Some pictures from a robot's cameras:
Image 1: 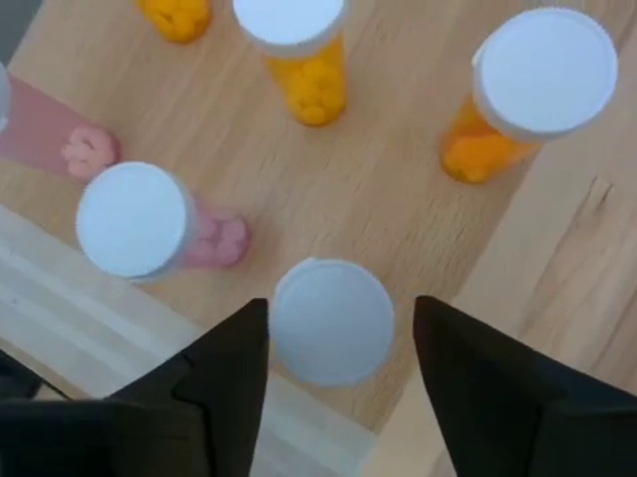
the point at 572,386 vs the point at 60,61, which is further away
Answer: The point at 60,61
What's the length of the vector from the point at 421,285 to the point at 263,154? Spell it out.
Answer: Seven centimetres
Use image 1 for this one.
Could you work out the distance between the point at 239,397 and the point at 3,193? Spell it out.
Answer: Fifteen centimetres
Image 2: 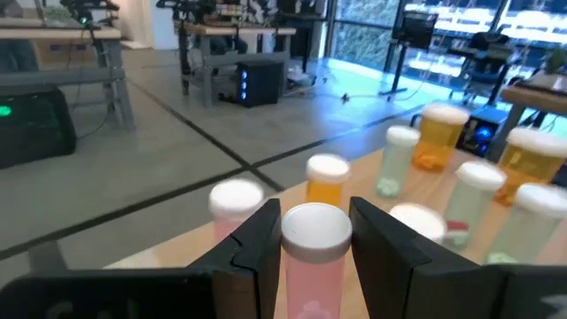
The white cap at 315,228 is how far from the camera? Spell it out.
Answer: Ten centimetres
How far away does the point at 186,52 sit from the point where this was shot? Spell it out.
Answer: Three hundred twenty centimetres
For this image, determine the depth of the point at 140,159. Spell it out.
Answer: Two hundred eleven centimetres
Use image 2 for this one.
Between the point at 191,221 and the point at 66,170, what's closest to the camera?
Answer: The point at 191,221
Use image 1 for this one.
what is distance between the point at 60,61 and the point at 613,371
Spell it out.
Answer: Thirty-five centimetres
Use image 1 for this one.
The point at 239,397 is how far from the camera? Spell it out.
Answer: Seven centimetres
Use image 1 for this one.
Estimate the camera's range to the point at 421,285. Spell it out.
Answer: Fifteen centimetres
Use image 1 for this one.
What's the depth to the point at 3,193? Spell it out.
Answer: Sixteen centimetres
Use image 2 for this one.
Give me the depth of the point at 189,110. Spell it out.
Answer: Three hundred three centimetres
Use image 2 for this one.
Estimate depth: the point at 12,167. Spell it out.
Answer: One hundred ninety-two centimetres
